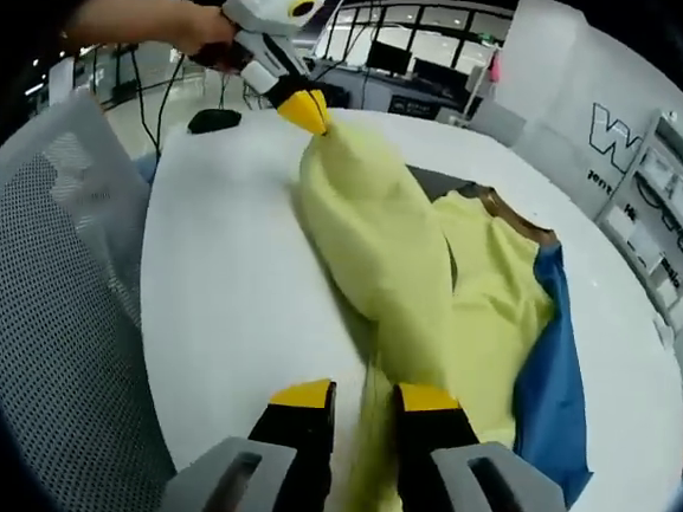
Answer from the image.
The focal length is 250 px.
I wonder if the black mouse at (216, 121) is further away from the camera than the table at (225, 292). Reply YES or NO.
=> YES
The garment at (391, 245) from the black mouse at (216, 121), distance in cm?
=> The real-world distance between the garment at (391, 245) and the black mouse at (216, 121) is approximately 39.2cm.
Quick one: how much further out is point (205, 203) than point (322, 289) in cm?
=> The range offset of point (205, 203) beyond point (322, 289) is 4.5cm.
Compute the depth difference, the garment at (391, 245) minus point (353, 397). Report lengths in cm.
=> The additional distance from the camera to the garment at (391, 245), beyond point (353, 397), is 3.4cm.
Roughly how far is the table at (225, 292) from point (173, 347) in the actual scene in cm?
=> As the crow flies, the table at (225, 292) to point (173, 347) is 5.1cm.
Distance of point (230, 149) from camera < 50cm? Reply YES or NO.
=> YES
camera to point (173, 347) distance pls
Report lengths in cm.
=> The estimated depth of point (173, 347) from the camera is 11.8cm.
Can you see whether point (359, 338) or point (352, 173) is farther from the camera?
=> Comparing point (352, 173) and point (359, 338), the more distant object is point (352, 173).
